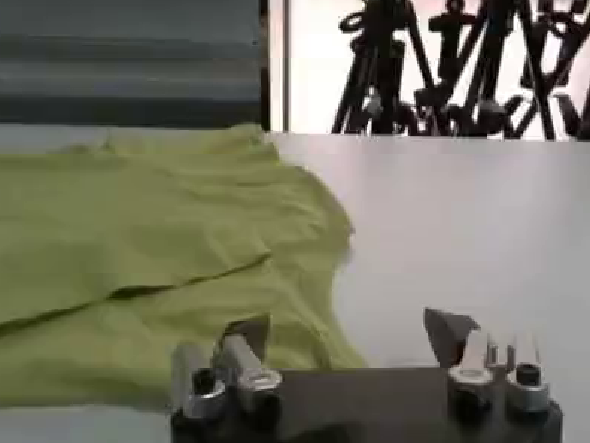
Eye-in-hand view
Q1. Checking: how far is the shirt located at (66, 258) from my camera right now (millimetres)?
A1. around 311mm

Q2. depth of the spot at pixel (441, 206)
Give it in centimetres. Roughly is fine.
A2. around 38cm

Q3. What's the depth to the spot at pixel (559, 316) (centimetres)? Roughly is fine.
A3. around 26cm

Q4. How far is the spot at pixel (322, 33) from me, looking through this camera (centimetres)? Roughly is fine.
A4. around 130cm

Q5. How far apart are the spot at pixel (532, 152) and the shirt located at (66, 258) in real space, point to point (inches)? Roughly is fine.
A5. around 17in

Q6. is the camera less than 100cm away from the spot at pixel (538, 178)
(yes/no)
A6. yes

